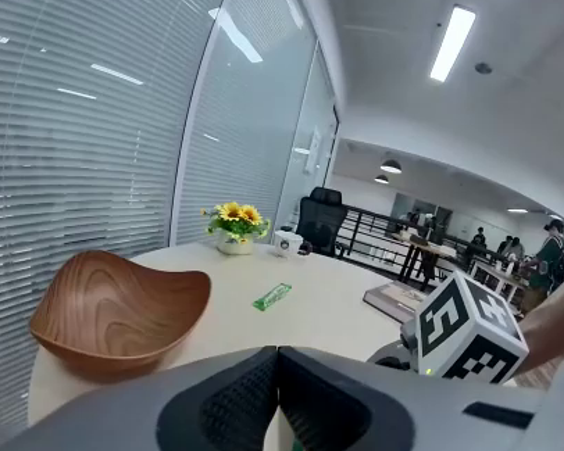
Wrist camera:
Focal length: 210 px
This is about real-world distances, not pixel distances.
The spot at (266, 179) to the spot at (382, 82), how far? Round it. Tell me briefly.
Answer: 120 inches or so.
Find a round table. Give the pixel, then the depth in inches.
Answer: (235, 315), 14 inches
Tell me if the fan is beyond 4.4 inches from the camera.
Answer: I don't see the fan anywhere in the frame.
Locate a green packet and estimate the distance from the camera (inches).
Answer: (272, 296), 17 inches
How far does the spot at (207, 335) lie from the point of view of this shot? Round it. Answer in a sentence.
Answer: Its depth is about 12 inches.
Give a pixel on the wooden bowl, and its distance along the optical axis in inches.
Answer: (120, 315), 10 inches
